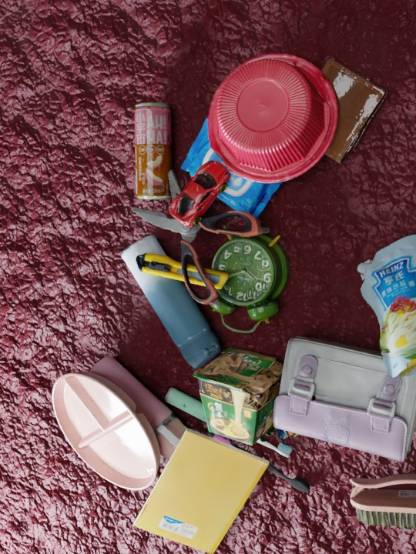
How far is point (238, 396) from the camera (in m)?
1.020
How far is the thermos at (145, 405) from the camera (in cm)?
114.9
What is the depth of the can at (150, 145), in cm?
110.8
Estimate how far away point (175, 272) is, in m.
1.062
